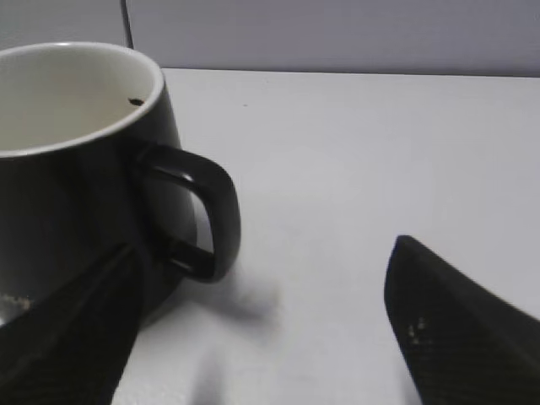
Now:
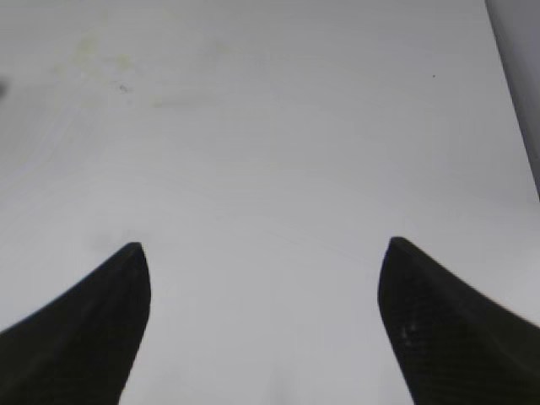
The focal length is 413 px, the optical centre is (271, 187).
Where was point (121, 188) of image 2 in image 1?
out of view
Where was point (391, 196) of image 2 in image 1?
out of view
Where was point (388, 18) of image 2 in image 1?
[522, 153]
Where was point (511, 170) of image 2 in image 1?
out of view
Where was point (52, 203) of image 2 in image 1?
out of view
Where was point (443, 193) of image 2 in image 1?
out of view
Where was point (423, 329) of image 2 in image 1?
on the gripper
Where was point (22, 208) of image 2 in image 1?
out of view
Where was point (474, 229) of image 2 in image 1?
out of view
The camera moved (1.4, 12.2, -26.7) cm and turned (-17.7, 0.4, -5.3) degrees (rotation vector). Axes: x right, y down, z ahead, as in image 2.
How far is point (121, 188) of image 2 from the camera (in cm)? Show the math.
Same point in image 1: out of view, so can't triangulate
Depth by eye ≈ 35.8 cm
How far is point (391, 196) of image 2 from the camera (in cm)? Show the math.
Same point in image 1: out of view, so can't triangulate
Depth by eye ≈ 38.3 cm
